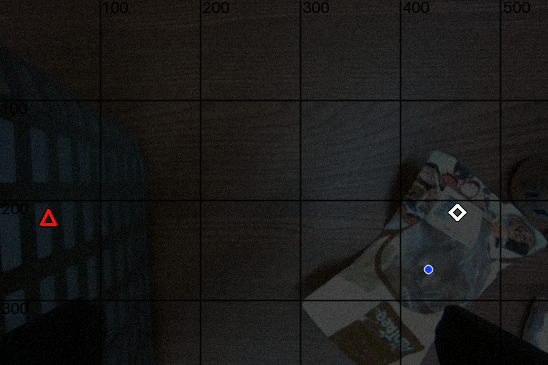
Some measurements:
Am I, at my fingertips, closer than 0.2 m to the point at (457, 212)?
No.
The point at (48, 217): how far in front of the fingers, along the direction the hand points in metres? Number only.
0.073
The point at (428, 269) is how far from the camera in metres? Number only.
0.335
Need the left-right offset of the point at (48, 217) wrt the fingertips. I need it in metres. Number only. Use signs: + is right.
-0.102
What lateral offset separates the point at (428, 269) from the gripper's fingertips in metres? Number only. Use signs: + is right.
+0.155
